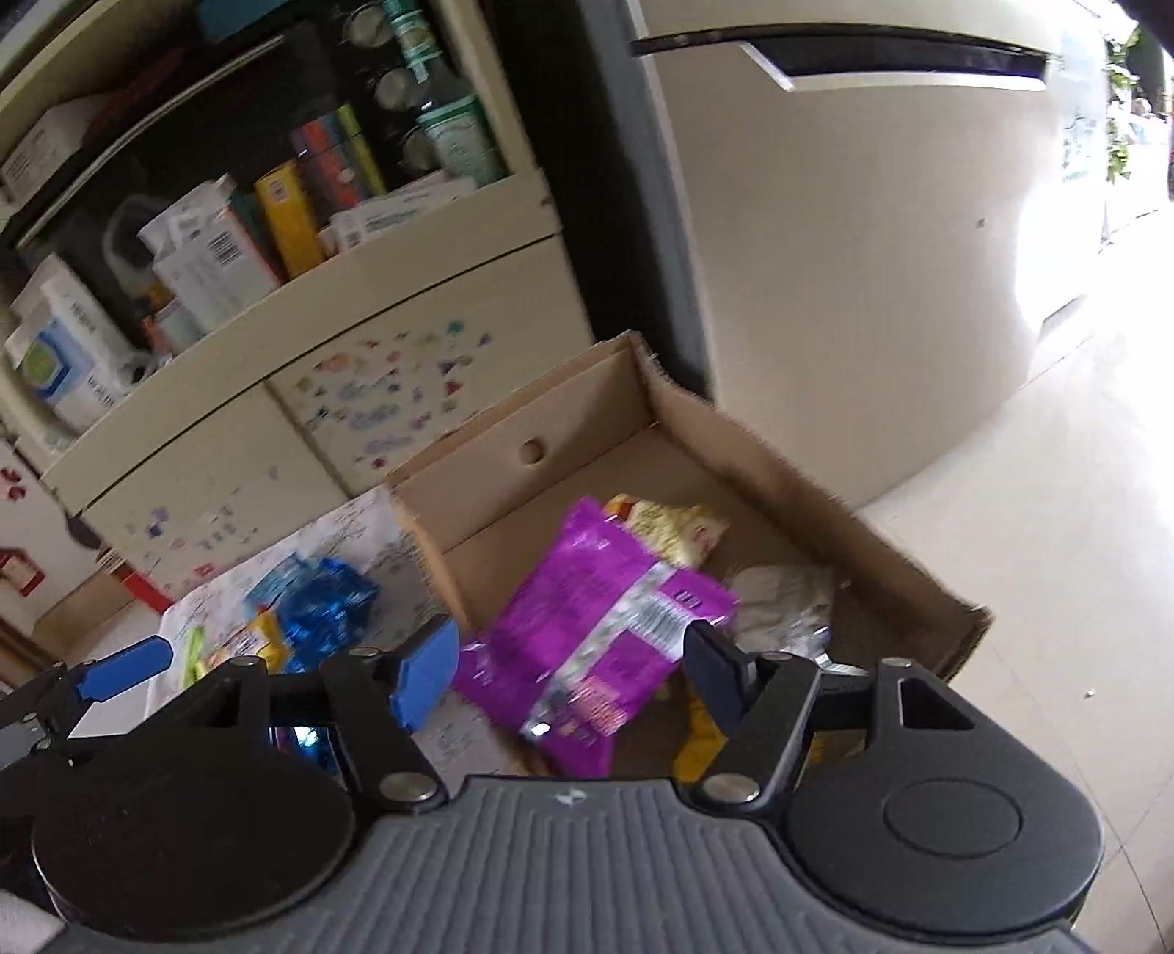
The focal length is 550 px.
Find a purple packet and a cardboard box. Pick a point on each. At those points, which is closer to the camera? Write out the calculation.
Purple packet: at (588, 637), depth ≈ 22.2 cm
Cardboard box: at (605, 425), depth ≈ 38.9 cm
Depths: 22.2 < 38.9
Closer to the camera: purple packet
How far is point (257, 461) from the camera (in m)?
0.430
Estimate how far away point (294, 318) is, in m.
0.369
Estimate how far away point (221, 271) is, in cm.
32.2
